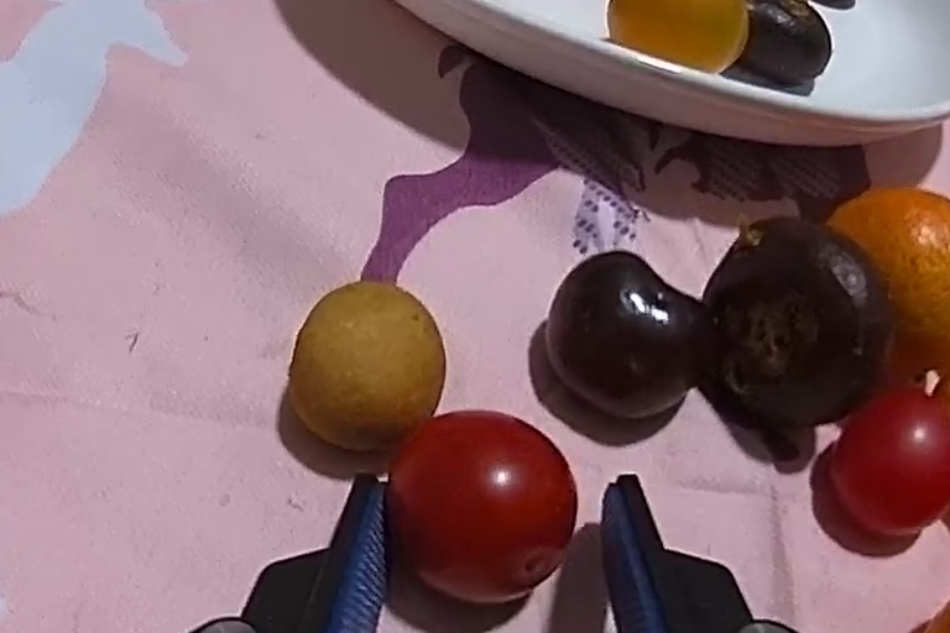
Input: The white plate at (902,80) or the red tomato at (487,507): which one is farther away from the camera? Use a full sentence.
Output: From the camera's viewpoint, the farther of the white plate at (902,80) and the red tomato at (487,507) is the white plate.
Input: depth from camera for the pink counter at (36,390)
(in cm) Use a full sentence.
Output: The z-distance from the camera to the pink counter at (36,390) is 12.5 centimeters.
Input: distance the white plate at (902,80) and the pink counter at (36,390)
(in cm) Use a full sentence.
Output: The segment joining the white plate at (902,80) and the pink counter at (36,390) has a length of 27.1 centimeters.
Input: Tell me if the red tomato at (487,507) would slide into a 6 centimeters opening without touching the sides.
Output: yes
